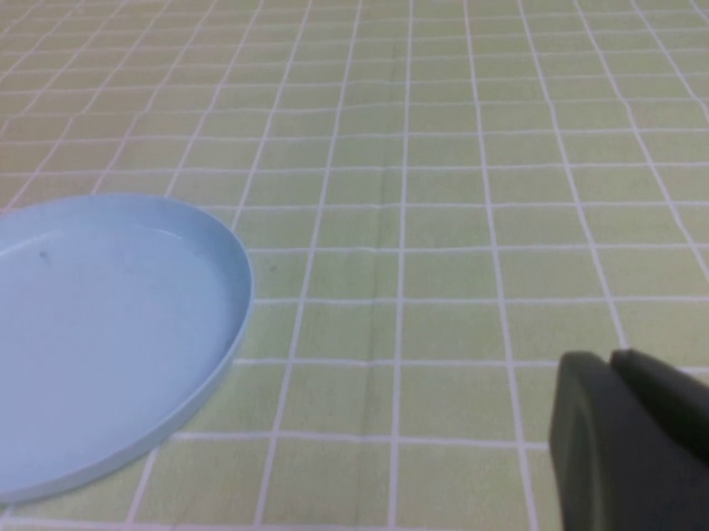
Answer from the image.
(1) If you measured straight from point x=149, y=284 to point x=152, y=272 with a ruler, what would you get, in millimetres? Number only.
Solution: 9
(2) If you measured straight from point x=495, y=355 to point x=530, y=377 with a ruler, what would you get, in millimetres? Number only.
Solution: 18
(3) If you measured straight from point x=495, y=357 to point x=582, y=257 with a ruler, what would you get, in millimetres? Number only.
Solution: 86
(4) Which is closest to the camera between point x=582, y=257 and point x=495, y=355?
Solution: point x=495, y=355
